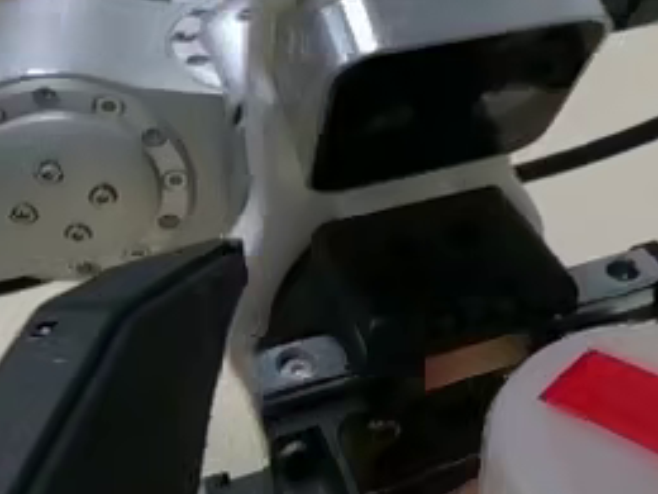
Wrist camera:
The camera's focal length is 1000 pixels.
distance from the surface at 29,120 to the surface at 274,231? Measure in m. roughly 0.064 m
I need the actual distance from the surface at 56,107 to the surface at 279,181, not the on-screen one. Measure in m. roughly 0.065 m
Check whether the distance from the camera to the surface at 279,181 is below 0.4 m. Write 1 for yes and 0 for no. 1
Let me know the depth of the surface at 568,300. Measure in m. roughly 0.160 m
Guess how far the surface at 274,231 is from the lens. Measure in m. roughly 0.180 m
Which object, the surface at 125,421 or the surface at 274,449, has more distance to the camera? the surface at 274,449
